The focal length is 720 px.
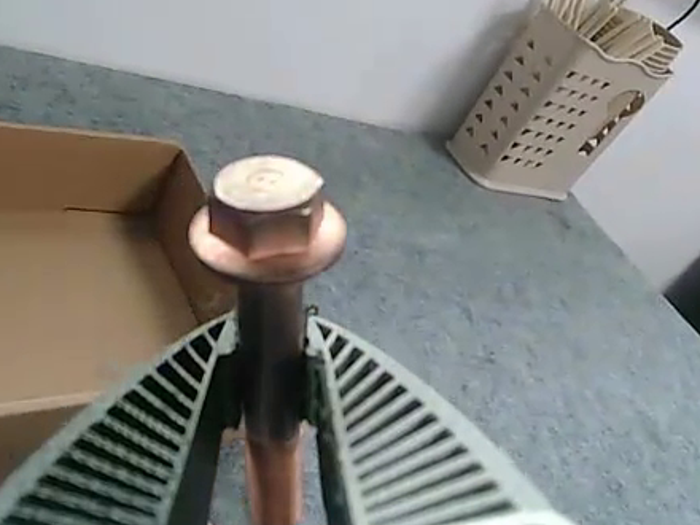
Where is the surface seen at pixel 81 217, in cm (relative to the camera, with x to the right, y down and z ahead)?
(-14.7, -2.5, 38.5)

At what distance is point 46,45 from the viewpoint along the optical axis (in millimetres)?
474

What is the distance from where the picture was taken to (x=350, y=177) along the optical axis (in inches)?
22.91

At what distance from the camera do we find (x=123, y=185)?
1.265 ft

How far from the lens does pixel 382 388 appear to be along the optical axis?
104 mm

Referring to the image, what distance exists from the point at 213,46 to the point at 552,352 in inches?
13.23

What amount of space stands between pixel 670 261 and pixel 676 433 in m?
0.59

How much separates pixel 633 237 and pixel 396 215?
514 mm

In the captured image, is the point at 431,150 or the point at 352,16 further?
the point at 431,150

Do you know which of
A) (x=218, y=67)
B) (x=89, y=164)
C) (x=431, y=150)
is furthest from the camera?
(x=431, y=150)

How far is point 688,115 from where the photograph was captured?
833 millimetres

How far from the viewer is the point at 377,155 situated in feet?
2.10

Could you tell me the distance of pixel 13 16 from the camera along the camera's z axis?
1.474 feet

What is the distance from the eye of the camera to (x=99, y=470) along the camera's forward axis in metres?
0.09

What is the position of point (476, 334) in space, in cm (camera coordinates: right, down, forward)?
(8.5, 4.8, 49.7)

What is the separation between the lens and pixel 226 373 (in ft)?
0.38

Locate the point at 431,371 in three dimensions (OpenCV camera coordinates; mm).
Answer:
(49, 65, 441)

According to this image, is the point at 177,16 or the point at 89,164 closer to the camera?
the point at 89,164

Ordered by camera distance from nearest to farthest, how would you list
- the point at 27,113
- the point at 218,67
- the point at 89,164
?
the point at 89,164
the point at 27,113
the point at 218,67

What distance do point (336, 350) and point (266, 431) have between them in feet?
0.07

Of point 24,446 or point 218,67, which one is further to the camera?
point 218,67

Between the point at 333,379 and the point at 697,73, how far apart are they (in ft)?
2.64

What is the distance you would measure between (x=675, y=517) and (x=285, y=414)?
41.3 centimetres
